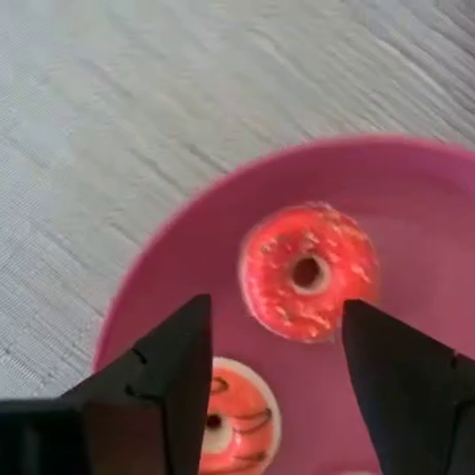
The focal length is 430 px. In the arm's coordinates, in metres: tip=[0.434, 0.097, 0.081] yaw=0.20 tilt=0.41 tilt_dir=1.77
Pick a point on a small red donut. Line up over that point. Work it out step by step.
Small red donut: at (308, 269)
Going straight down, the gripper lands at: (272, 299)
Offset right in the picture: about 0.015 m
Offset up in the picture: about 0.011 m
Picture right, in the arm's axes = (cos(yaw), sin(yaw)) = (cos(0.20), sin(0.20)) = (0.980, 0.199)
Picture up, in the arm's axes = (-sin(yaw), cos(yaw)) = (-0.199, 0.980)
Move = offset right * picture right + offset up * picture up = 0.015 * (0.980, 0.199) + 0.011 * (-0.199, 0.980) = (0.013, 0.014) m
New position = tip + move = (0.434, 0.097) + (0.013, 0.014) = (0.447, 0.111) m
Length of the move = sqrt(0.013^2 + 0.014^2) = 0.019 m
Lined up to begin with (within 0.02 m)? 0.019 < 0.02, so yes
